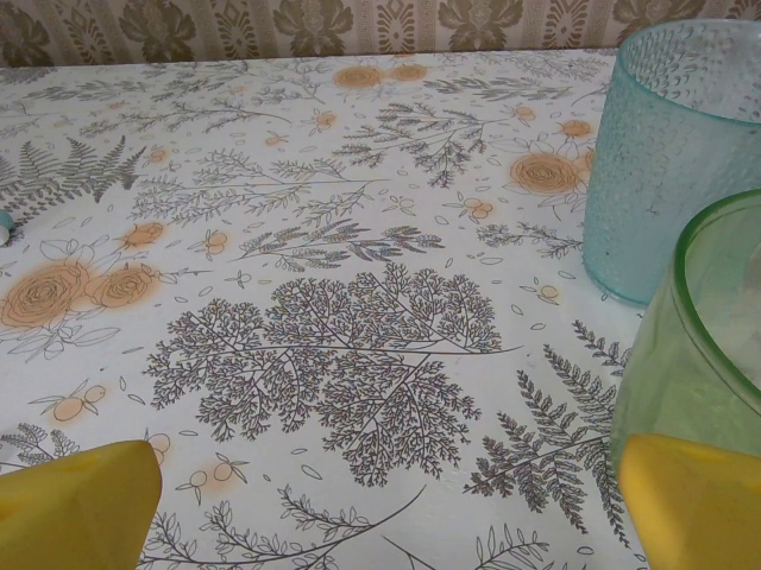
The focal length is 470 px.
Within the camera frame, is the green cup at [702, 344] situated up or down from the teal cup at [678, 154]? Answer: down
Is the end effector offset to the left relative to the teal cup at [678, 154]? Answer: yes
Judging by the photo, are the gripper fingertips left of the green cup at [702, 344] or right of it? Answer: left
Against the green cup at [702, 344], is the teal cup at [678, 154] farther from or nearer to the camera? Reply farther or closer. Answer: farther
